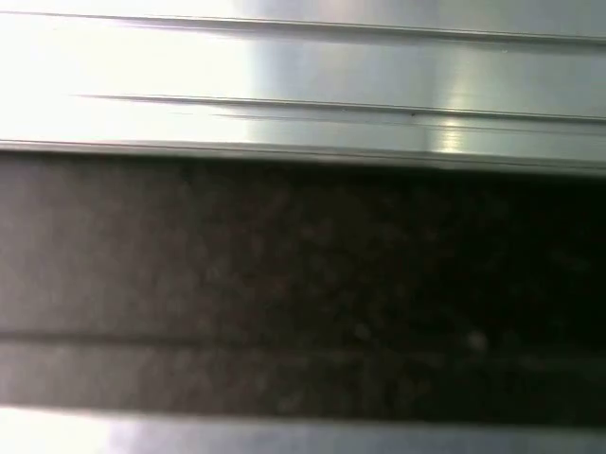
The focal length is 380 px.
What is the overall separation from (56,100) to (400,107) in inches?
6.70

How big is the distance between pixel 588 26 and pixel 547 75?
0.092 ft

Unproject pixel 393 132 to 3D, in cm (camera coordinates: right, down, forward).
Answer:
(4.5, -5.0, 18.4)

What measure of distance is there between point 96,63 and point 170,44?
0.038 m

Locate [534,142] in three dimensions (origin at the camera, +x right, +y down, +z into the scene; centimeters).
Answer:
(11.5, -4.5, 18.3)

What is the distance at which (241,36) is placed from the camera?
0.596 feet

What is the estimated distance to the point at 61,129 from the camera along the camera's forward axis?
185 millimetres

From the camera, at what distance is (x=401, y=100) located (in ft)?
0.598

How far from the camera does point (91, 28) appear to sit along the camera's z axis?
182 mm

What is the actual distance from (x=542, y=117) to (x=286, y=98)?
0.412 feet

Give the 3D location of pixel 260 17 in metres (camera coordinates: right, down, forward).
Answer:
(-0.020, -0.106, 0.181)

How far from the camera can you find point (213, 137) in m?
0.184

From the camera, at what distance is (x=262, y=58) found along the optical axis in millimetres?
182

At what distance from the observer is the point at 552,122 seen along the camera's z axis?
0.182 m

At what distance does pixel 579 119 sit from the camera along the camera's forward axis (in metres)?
0.181

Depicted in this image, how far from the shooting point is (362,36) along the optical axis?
18.1 centimetres
